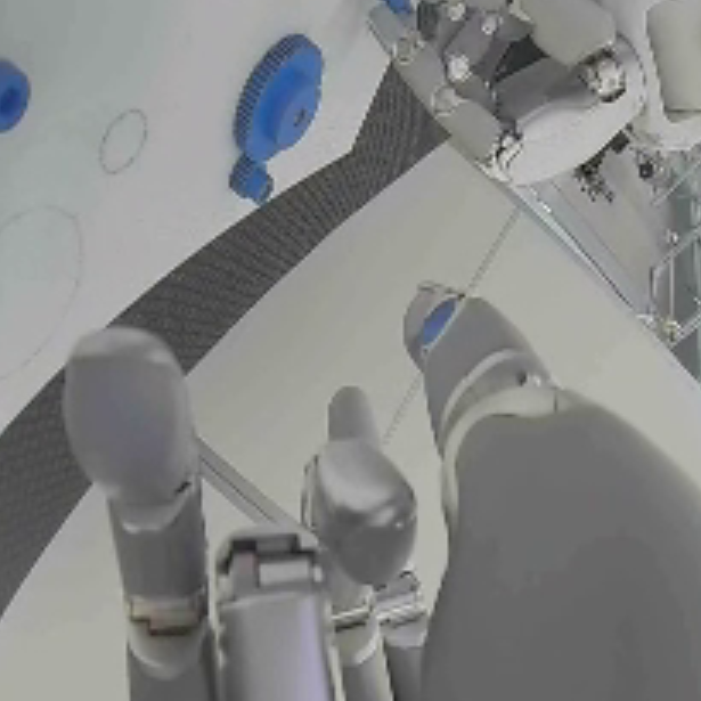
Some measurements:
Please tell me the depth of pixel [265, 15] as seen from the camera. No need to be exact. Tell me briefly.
The depth is 209 millimeters.
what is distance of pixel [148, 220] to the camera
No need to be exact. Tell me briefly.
234 millimeters, roughly.
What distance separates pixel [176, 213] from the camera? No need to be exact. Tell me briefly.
Depth: 253 millimeters.
